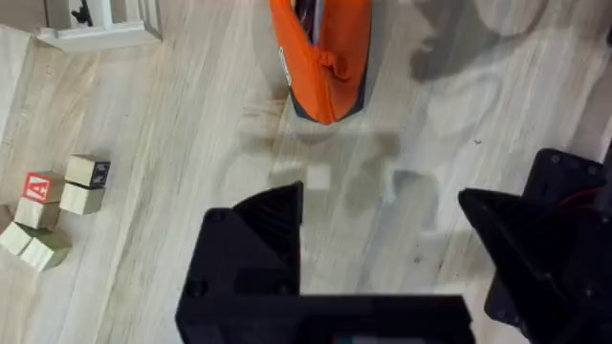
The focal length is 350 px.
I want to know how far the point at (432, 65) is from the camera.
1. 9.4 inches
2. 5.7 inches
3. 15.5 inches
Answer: 3
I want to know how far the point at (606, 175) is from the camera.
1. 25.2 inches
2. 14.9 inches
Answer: 2
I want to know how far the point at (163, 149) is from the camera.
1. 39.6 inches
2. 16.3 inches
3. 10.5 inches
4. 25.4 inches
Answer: 2
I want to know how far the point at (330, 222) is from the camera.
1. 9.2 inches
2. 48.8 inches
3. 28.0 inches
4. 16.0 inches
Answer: 4
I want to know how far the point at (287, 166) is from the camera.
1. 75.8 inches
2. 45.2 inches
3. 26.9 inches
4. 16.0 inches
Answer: 4
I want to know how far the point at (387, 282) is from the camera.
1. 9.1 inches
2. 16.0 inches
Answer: 2
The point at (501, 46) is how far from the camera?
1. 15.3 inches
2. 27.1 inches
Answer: 1
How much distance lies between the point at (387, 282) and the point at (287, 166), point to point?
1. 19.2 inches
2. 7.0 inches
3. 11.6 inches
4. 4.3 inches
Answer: 2
